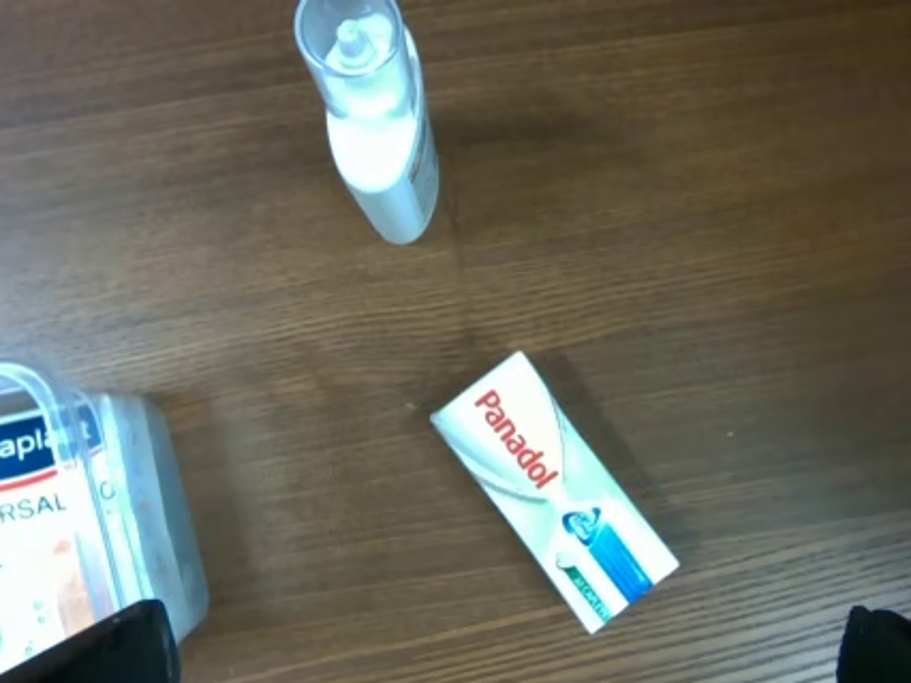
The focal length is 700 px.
What distance lies between the Panadol box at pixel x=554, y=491 and the tips of the gripper? Answer in centimeters. Roughly is fine. Leave out the unit. Answer: 21
